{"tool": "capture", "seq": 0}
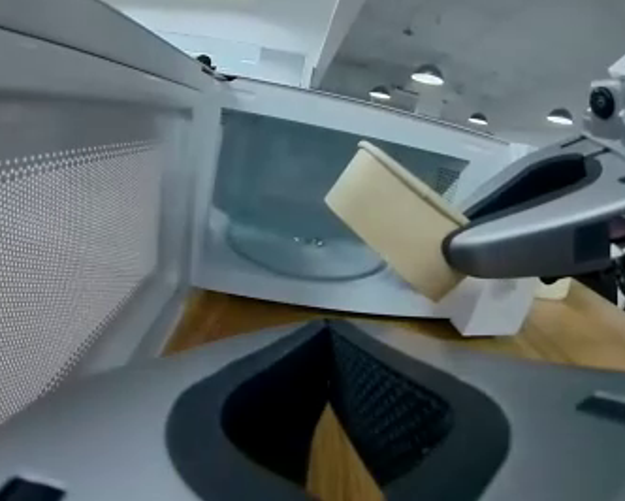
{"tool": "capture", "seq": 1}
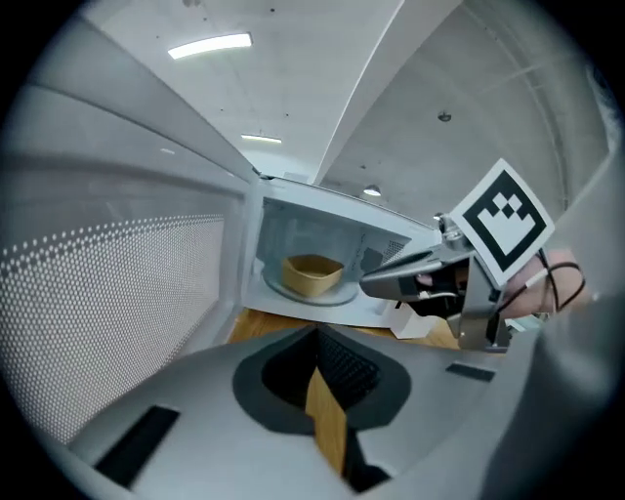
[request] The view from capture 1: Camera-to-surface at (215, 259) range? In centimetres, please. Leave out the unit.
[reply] 14.2
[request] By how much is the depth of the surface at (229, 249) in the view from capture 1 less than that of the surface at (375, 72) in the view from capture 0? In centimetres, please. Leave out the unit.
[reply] 627.9
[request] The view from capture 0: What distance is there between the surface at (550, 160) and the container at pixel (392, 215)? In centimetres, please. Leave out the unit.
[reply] 10.0
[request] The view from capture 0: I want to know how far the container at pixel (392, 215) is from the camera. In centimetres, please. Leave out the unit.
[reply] 15.1
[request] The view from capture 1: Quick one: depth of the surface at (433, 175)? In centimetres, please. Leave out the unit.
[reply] 369.1
